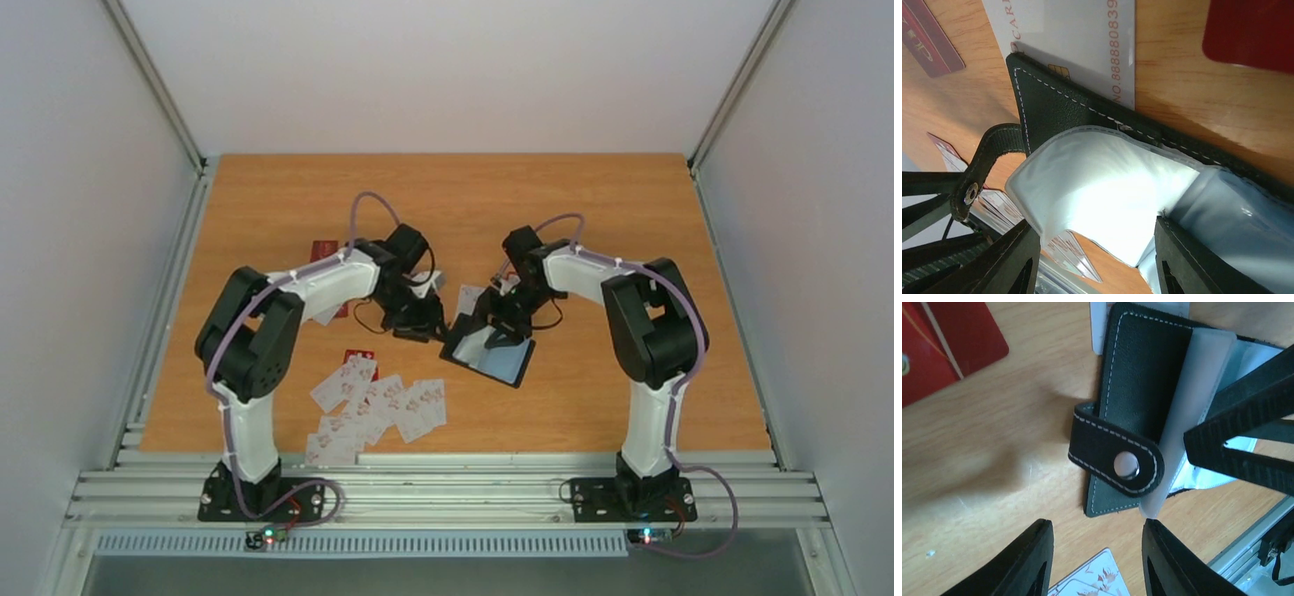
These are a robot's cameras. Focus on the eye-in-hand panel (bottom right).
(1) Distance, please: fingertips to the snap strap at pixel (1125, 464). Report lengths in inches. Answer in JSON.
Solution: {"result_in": 1.3}
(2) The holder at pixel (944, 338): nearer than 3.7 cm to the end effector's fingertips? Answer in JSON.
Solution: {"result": false}
